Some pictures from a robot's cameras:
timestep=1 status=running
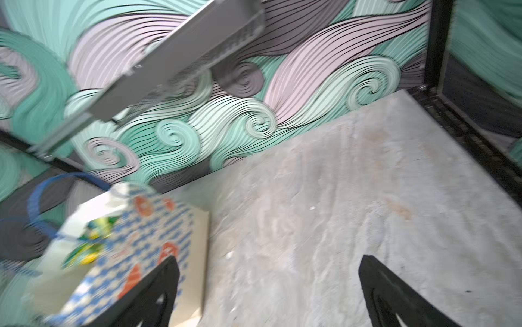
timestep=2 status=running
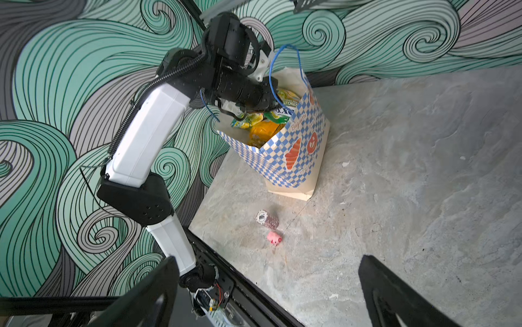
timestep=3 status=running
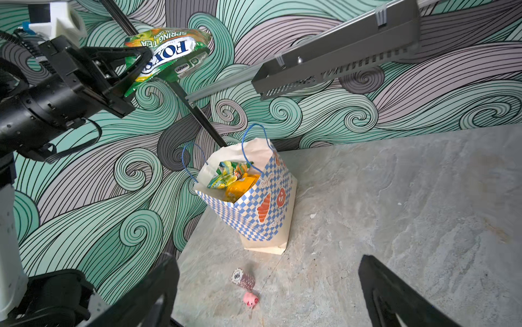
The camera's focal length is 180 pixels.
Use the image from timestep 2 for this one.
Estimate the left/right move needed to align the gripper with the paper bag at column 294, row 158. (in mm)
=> 64 millimetres right
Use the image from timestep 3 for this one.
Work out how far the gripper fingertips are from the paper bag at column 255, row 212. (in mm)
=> around 375 millimetres
